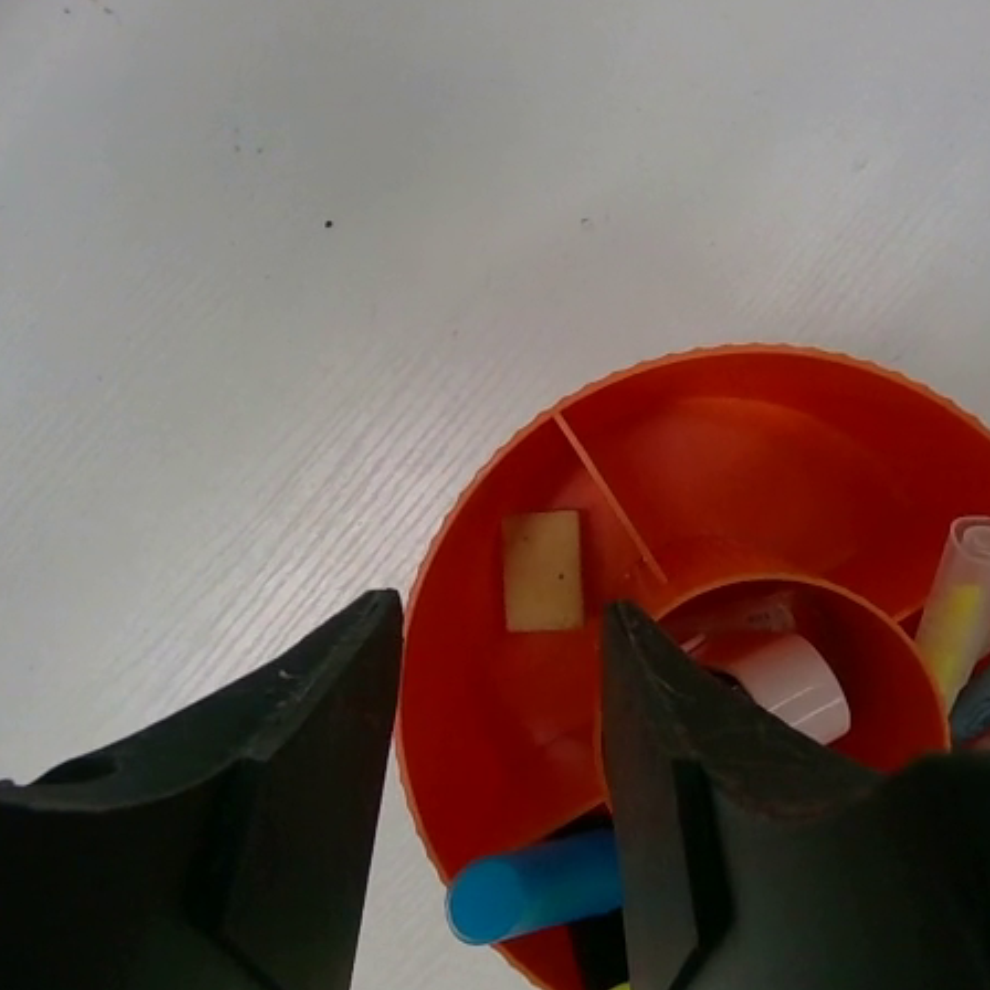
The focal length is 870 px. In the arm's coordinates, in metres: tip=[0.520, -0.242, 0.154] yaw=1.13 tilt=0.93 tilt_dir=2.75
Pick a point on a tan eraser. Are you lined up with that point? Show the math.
Tan eraser: pixel (542, 571)
Going straight down, the gripper lands at: (528, 591)
Offset right in the image ≈ 0.004 m
Offset up in the image ≈ 0.006 m
Image right, in the arm's axes = (cos(yaw), sin(yaw)) = (cos(1.13), sin(1.13)) = (0.427, 0.904)
Image up, in the arm's axes = (-sin(yaw), cos(yaw)) = (-0.904, 0.427)
Move = offset right × image right + offset up × image up = 0.004 × (0.427, 0.904) + 0.006 × (-0.904, 0.427) = (-0.004, 0.006) m
Target = tip + move = (0.520, -0.242) + (-0.004, 0.006) = (0.516, -0.236) m
Distance to move = √((-0.004)² + 0.006²) = 0.007 m
Lined up (within 0.02 m)? 0.007 < 0.02, so yes
